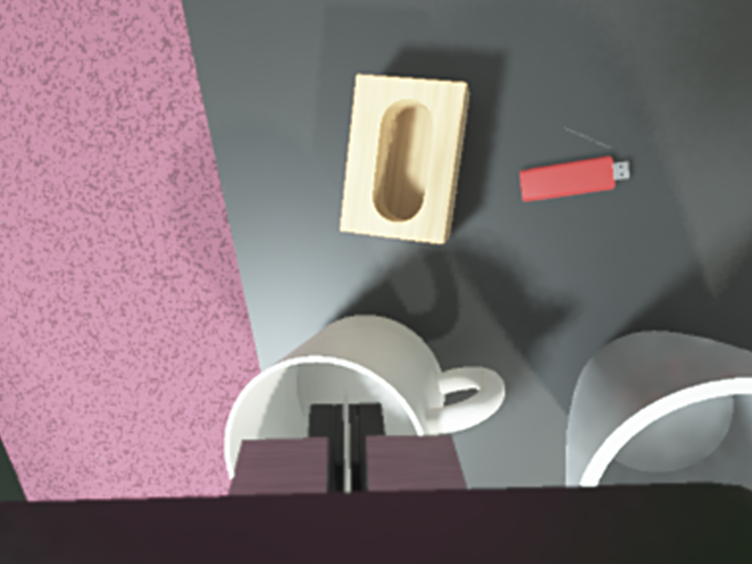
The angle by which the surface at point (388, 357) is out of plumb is 1 degree.
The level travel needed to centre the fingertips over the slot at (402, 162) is 6.6 cm.
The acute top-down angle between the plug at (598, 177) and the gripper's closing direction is 8 degrees.
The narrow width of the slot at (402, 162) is 2.4 cm.
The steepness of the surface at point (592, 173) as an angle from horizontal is 2 degrees.
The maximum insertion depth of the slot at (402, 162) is 2.9 cm.
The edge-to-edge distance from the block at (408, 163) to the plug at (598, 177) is 2.9 cm.
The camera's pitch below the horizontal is 76 degrees.
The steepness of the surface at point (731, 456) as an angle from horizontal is 79 degrees.
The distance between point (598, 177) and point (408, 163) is 8.7 cm.
